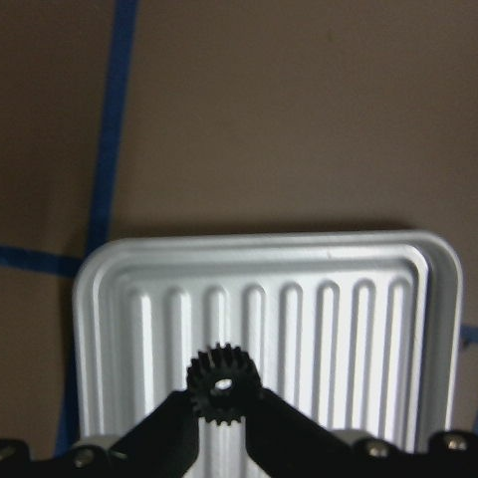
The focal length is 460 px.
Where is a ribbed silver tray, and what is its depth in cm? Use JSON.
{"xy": [344, 319], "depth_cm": 24.6}
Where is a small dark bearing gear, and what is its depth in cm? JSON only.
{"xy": [224, 380], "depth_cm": 13.2}
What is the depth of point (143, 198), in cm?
22.2
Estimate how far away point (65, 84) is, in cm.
20.9
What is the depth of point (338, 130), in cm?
23.0
